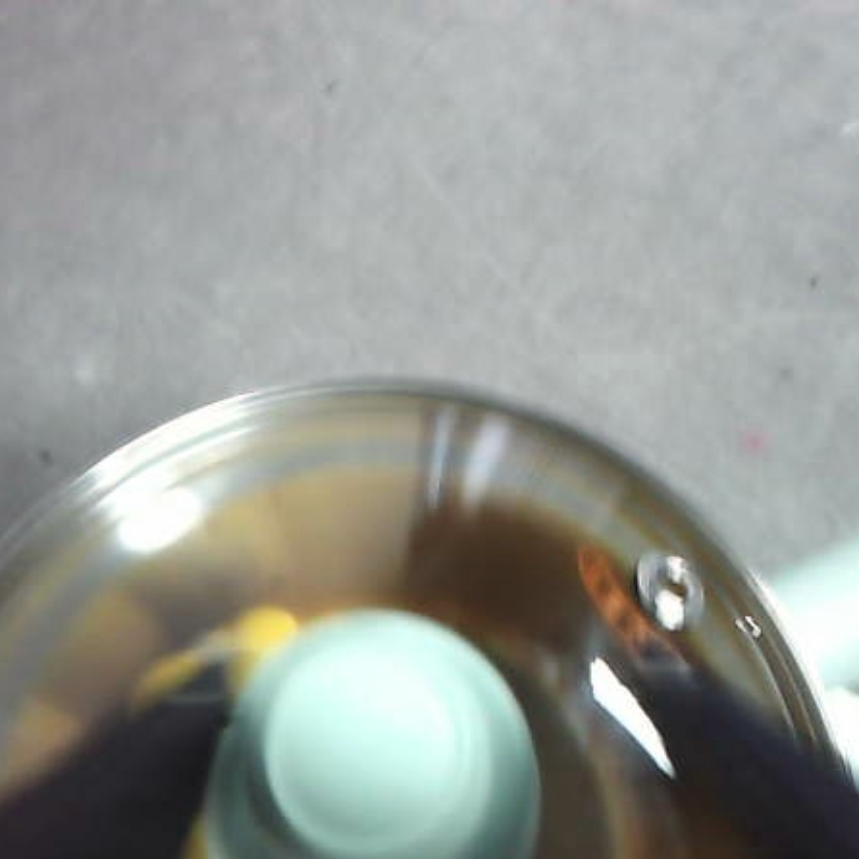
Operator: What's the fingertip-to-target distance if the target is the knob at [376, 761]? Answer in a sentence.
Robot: The gap from the gripper tips to the knob at [376, 761] is around 0.8 inches.
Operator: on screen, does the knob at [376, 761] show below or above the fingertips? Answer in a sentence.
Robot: In the image, the knob at [376, 761] is below the fingertips.
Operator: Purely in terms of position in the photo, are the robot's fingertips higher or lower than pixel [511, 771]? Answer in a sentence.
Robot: The robot's fingertips are higher in the photo.
